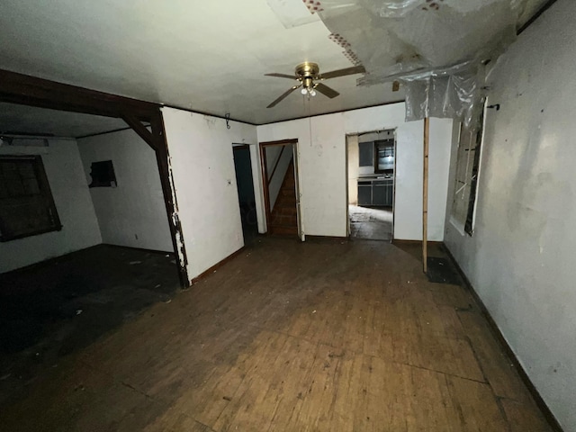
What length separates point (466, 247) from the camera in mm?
2605

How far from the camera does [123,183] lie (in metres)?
4.32

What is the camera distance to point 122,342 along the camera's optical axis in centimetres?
210

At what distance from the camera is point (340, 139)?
13.1ft

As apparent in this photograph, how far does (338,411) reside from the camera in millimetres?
1375

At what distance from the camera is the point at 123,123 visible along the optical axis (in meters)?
3.68

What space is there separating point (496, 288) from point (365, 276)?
4.34 ft

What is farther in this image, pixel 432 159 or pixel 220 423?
pixel 432 159

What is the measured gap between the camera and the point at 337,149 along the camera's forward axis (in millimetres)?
4031

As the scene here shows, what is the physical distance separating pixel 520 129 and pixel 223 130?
356 cm

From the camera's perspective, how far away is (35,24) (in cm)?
116

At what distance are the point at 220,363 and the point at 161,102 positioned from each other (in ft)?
9.50

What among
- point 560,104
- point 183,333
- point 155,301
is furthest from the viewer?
point 155,301

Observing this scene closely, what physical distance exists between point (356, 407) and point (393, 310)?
1126 millimetres

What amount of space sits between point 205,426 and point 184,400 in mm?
271

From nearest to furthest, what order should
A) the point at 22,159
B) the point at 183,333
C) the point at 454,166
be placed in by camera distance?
the point at 183,333, the point at 454,166, the point at 22,159

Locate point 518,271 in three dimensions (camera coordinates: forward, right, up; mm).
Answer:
(1565, 1675, -402)

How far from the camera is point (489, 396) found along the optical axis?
1.39 m

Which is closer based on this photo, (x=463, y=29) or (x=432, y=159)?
(x=463, y=29)

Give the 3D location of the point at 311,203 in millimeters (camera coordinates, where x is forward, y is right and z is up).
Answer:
(4445, 491, 250)

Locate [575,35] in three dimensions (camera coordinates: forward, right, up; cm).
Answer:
(113, 150, 94)

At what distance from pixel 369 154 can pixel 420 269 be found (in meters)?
4.91

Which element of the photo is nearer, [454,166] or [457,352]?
[457,352]
